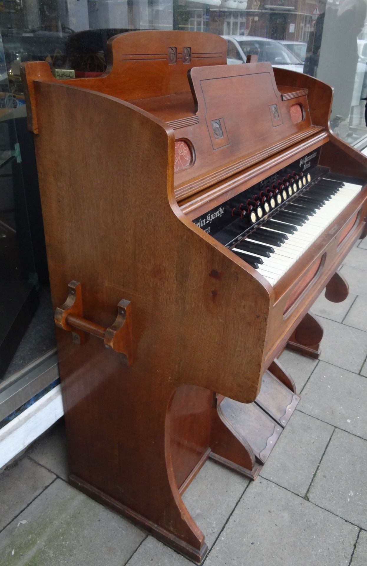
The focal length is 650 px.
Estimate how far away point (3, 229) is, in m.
2.26
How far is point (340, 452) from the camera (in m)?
2.58
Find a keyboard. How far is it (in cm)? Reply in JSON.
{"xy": [294, 227], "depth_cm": 221.1}
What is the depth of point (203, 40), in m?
2.35
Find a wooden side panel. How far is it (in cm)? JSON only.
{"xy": [160, 289], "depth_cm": 182.3}
